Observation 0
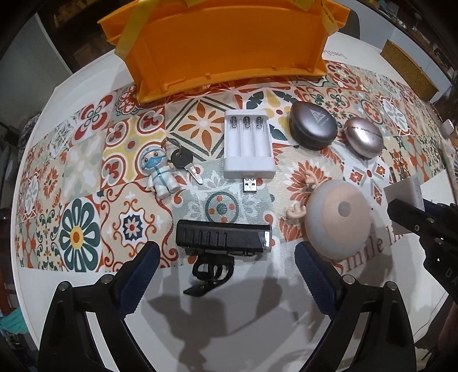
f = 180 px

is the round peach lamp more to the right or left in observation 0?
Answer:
Right
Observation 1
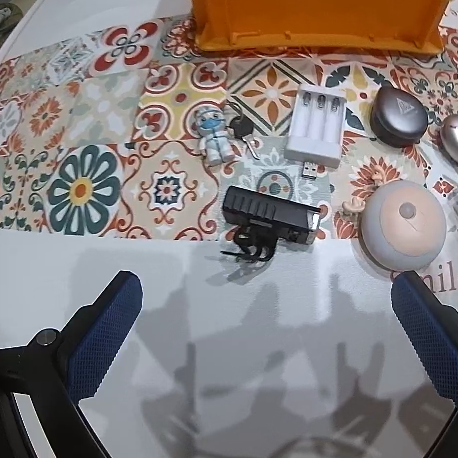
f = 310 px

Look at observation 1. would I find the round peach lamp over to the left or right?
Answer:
Right
